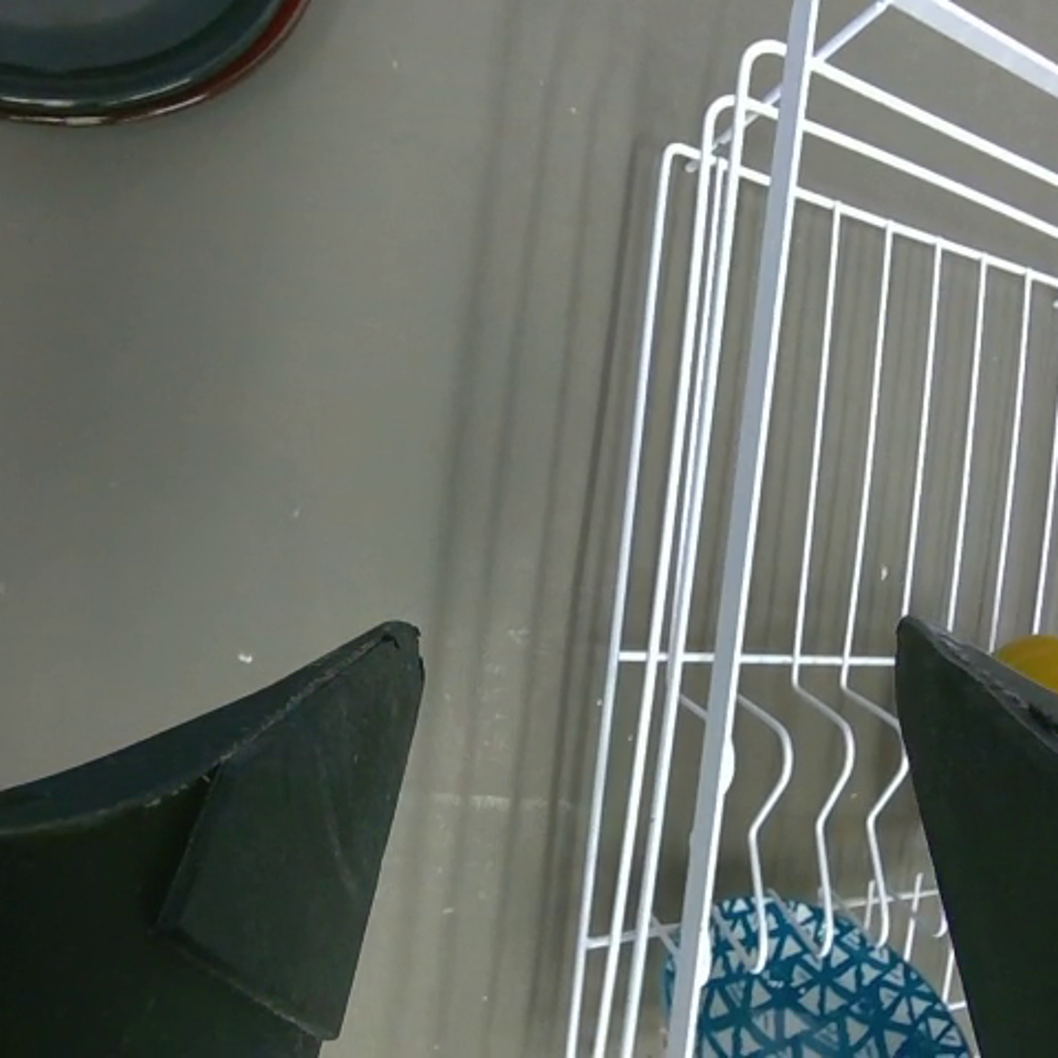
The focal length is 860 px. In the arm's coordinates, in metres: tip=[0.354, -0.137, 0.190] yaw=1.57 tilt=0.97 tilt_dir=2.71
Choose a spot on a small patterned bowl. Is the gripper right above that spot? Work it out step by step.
Small patterned bowl: at (860, 1001)
Spot straight below the gripper: (401, 579)
Gap right in the image ≈ 0.149 m
Gap up in the image ≈ -0.159 m
Image right, in the arm's axes = (cos(yaw), sin(yaw)) = (cos(1.57), sin(1.57)) = (0.001, 1.000)
Image up, in the arm's axes = (-sin(yaw), cos(yaw)) = (-1.000, 0.001)
Move = gap right × image right + gap up × image up = 0.149 × (0.001, 1.000) + (-0.159) × (-1.000, 0.001) = (0.159, 0.149) m
Target = tip + move = (0.354, -0.137) + (0.159, 0.149) = (0.513, 0.012) m
Distance to move = √(0.159² + 0.149²) = 0.218 m
Lined up (within 0.02 m)? 0.218 ≥ 0.02, so no
